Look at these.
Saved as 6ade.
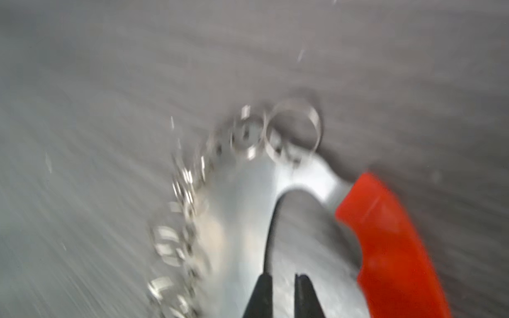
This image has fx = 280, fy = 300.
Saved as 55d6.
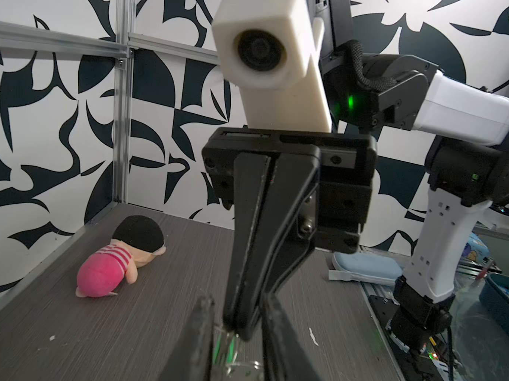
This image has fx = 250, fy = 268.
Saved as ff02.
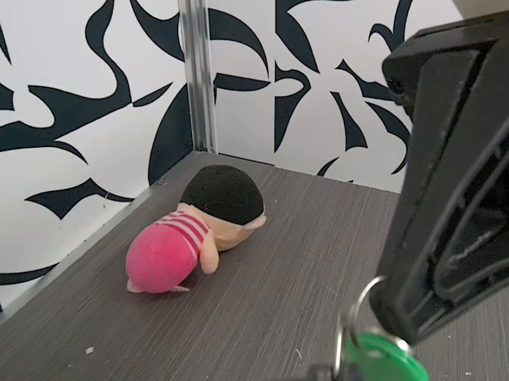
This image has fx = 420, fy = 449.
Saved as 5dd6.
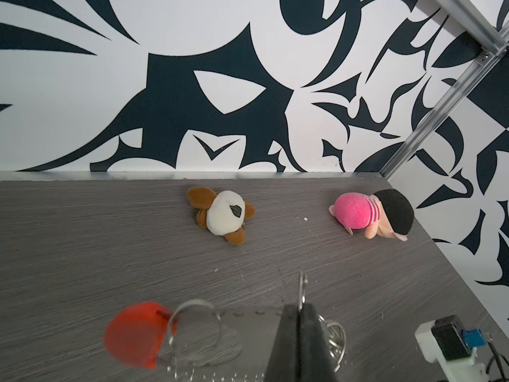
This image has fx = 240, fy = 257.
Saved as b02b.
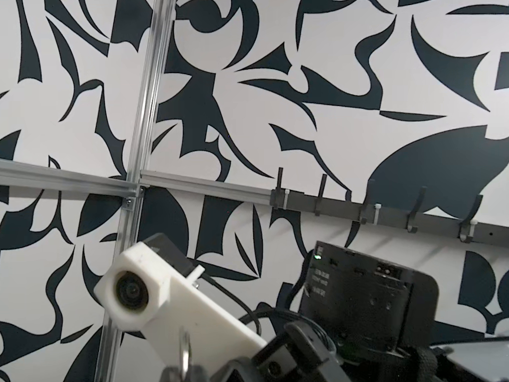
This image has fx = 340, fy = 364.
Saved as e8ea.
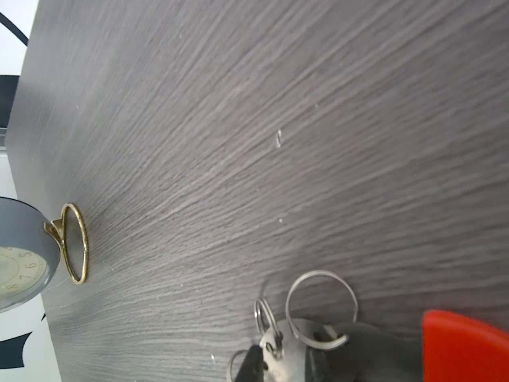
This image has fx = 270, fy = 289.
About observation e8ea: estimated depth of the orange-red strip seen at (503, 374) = 5 centimeters
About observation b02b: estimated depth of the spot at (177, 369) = 9 centimeters
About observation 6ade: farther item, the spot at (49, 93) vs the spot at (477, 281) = the spot at (49, 93)
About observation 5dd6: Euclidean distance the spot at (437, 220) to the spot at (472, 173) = 16 centimeters
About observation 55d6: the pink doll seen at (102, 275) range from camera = 45 centimeters
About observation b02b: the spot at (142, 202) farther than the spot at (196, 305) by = 59 centimeters
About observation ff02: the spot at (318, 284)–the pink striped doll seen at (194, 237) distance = 16 centimeters
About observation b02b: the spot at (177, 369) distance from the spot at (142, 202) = 71 centimeters
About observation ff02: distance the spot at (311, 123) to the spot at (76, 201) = 39 centimeters
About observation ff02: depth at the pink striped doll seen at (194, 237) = 52 centimeters
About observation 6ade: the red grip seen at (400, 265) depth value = 9 centimeters
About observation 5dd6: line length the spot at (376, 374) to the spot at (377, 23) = 54 centimeters
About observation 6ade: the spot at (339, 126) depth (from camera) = 11 centimeters
